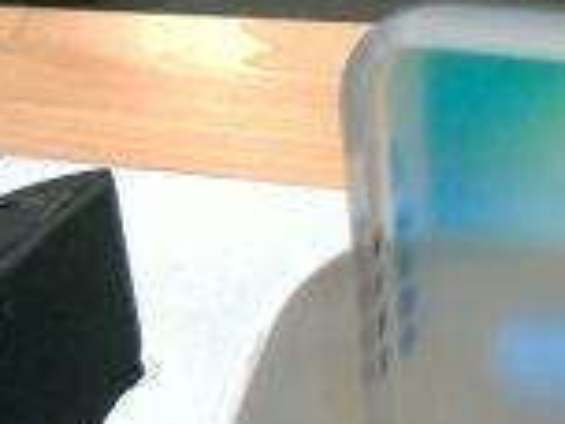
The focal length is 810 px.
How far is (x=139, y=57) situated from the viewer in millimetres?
363

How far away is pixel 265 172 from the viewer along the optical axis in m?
0.300

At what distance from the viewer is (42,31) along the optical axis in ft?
1.290

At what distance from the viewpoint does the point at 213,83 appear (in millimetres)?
340

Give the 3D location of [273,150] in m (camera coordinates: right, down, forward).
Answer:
(-0.002, -0.023, 0.306)

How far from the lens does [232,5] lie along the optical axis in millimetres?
1500

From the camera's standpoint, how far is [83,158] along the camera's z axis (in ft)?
1.091

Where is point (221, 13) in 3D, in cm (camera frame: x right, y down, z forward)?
(-10.0, -35.3, 149.7)

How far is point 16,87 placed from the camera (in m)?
0.373

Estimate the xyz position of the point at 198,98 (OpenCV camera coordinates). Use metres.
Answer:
(-0.031, -0.045, 0.336)

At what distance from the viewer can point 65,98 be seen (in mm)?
358

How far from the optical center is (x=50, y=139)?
34.5cm
